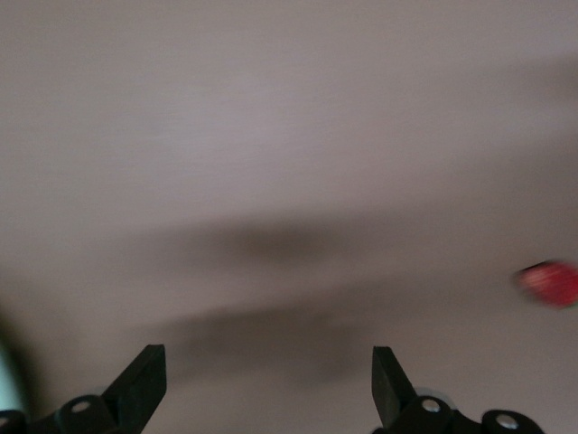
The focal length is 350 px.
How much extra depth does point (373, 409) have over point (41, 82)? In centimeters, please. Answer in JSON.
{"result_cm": 4.0}
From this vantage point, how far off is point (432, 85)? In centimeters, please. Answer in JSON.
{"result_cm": 21.7}
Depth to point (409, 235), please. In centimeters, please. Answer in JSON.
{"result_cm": 22.7}
